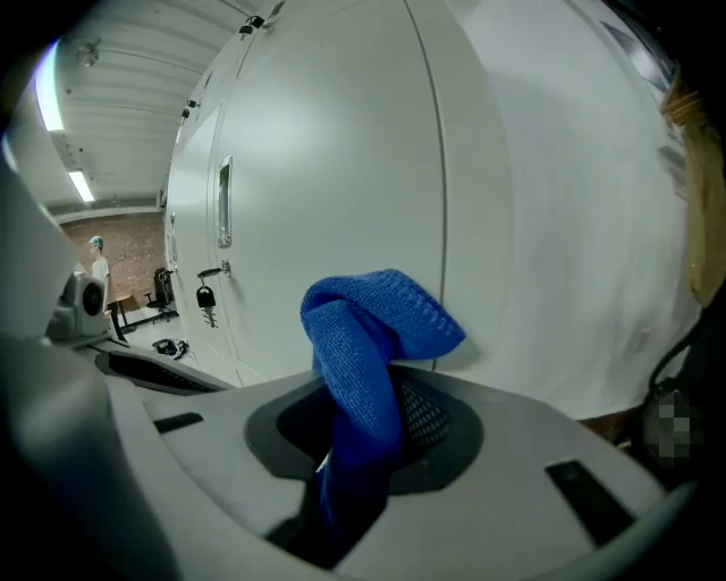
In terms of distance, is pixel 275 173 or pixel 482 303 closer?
pixel 482 303

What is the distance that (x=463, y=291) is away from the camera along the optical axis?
0.254ft

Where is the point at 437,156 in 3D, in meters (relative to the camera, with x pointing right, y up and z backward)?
(0.035, 0.063, -0.068)

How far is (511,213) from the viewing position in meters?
0.06

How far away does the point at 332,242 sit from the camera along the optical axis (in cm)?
10.3

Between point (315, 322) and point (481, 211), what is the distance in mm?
97

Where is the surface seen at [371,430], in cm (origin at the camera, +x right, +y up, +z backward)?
(0.3, -6.6, -6.4)

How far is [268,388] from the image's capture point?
6.4 cm

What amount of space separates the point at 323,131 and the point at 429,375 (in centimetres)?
16.3

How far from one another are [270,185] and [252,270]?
79mm

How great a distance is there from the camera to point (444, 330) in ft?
0.28

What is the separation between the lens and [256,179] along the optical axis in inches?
4.86

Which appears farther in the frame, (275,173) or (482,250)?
(275,173)

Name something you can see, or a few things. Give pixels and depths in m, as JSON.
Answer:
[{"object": "pale locker door", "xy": [330, 192], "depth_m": 0.097}, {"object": "blue cloth", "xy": [369, 339], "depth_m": 0.084}]

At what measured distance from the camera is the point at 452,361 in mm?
87

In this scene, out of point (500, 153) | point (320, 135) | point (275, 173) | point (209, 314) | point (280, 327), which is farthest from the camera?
point (209, 314)

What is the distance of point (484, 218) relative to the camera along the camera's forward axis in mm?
66

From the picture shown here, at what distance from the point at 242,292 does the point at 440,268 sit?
0.626 feet
